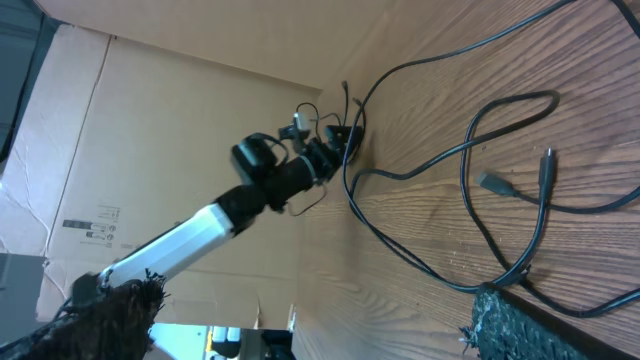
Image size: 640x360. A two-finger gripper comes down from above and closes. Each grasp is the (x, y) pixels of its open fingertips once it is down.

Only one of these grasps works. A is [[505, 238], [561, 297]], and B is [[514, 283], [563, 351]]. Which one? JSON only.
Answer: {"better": "A", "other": "slips"}

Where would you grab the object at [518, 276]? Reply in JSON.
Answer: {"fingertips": [[505, 240], [555, 301]]}

